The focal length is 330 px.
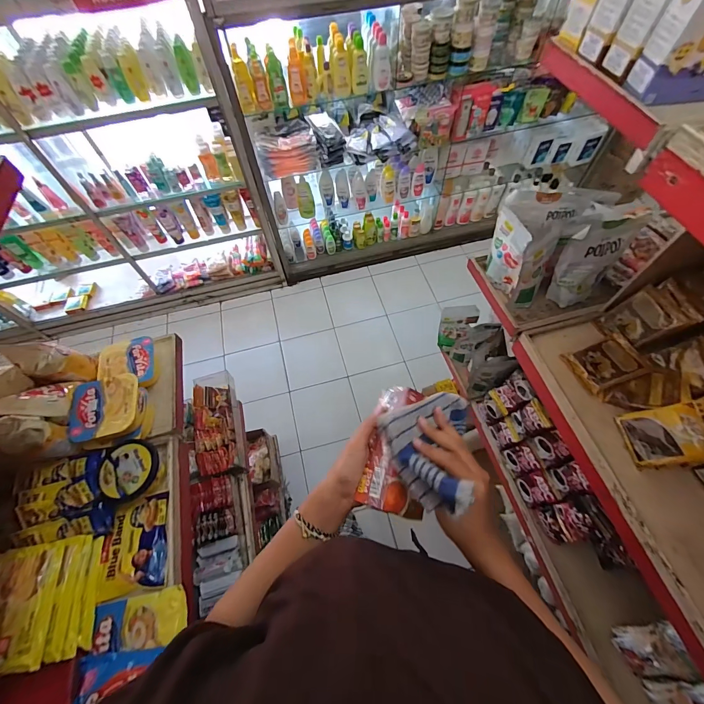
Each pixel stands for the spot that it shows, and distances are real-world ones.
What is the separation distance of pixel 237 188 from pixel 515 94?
1.335 meters

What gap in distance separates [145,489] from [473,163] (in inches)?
80.74

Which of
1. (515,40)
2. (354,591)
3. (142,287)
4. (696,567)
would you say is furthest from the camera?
(142,287)

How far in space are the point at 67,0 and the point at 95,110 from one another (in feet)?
1.010

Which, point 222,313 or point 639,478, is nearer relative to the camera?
point 639,478

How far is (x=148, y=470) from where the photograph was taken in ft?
1.782

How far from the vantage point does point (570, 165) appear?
189.0 cm

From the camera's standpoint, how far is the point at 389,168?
1.643 metres

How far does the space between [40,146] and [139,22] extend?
1.114 m

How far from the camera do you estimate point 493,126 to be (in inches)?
61.71

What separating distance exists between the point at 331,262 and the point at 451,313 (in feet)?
3.638

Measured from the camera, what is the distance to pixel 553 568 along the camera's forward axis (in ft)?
2.754

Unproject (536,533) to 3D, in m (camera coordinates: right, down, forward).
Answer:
(0.487, 0.479, 0.873)

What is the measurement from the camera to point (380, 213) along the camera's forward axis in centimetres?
188.2

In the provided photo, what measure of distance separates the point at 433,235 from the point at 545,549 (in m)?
1.670

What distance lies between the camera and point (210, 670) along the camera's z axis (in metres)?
0.213

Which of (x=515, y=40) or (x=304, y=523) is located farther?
(x=515, y=40)

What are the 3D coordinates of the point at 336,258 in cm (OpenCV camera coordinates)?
(-9.3, -55.7, 196.0)

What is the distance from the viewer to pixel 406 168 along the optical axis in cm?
163.2

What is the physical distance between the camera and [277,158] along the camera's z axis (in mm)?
1442

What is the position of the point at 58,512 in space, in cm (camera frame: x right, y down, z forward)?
(-46.6, 25.5, 52.5)

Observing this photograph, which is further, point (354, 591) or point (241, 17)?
point (241, 17)

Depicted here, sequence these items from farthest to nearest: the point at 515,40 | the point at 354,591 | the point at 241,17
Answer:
the point at 515,40 → the point at 241,17 → the point at 354,591
